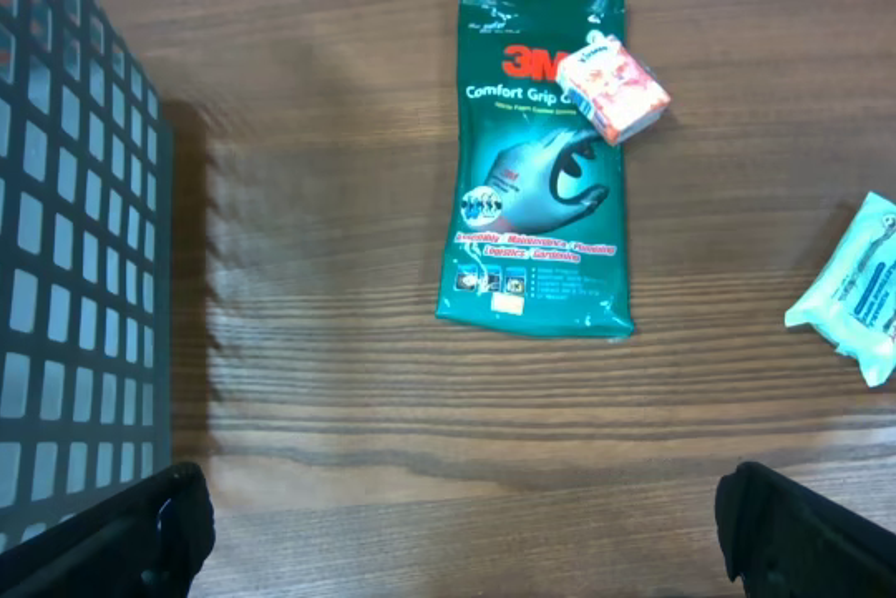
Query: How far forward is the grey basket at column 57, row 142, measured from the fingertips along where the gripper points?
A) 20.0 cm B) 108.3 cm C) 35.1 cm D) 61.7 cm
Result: A
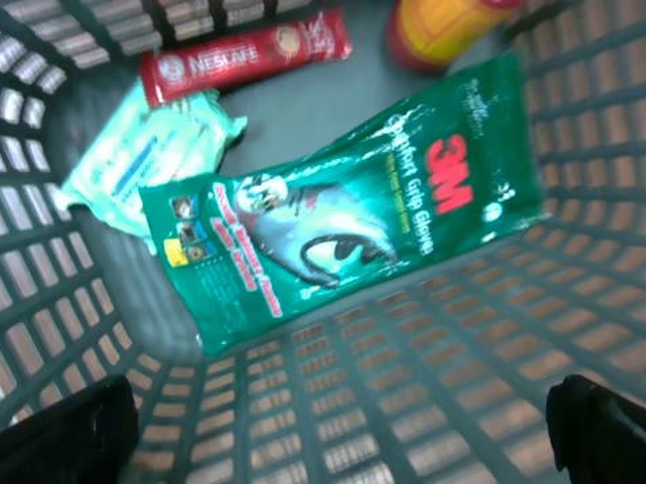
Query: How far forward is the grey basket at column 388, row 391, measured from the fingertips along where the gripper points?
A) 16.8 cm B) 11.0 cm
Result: B
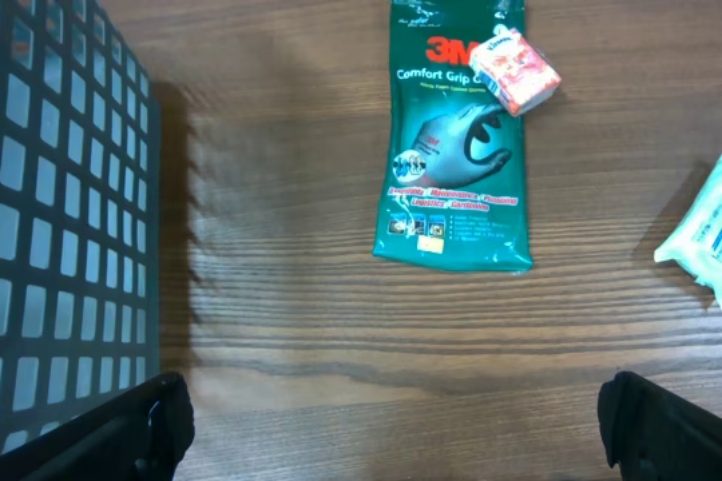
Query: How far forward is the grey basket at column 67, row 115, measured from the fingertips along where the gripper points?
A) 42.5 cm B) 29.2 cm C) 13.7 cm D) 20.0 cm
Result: D
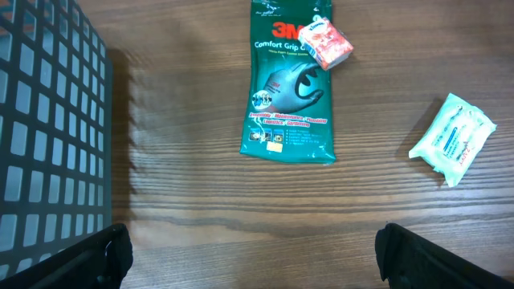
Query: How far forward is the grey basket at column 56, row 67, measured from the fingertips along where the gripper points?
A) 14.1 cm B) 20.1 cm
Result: B
